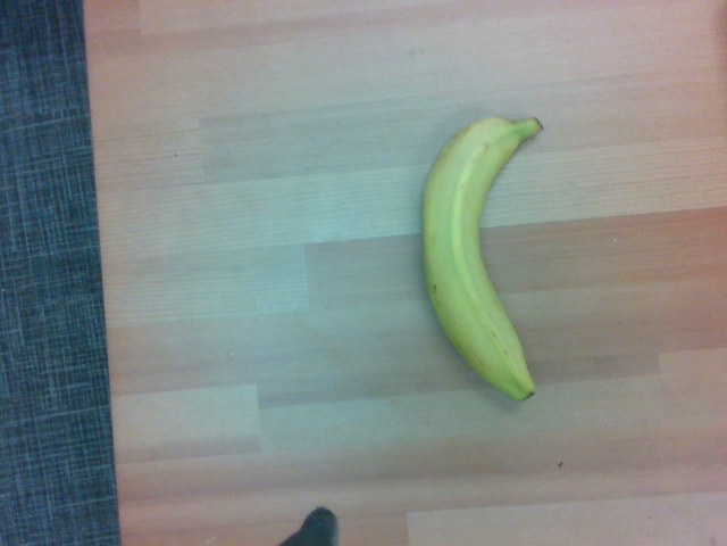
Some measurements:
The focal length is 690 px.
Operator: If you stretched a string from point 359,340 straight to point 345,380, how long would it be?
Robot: 2.5 centimetres
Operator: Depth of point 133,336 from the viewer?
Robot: Approximately 41.7 centimetres.
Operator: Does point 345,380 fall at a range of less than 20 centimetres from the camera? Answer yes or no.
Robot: no
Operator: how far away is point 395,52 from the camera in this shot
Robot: Approximately 41.8 centimetres.
